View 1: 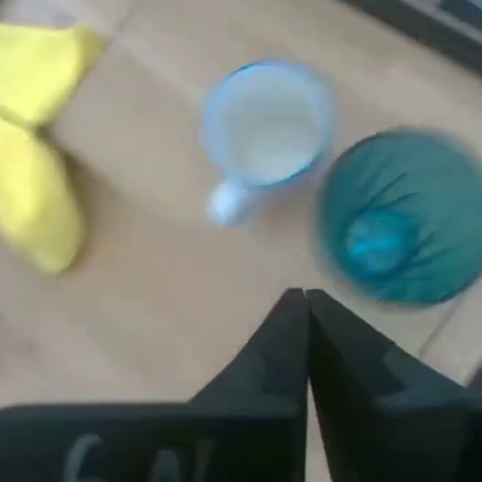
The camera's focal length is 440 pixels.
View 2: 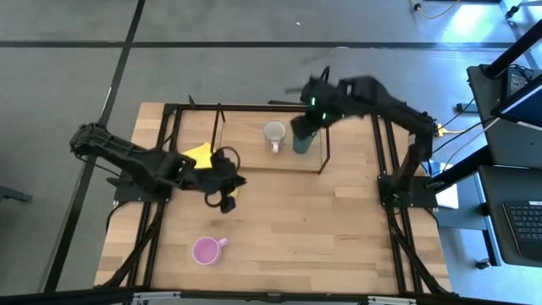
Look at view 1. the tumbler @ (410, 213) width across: 6 in
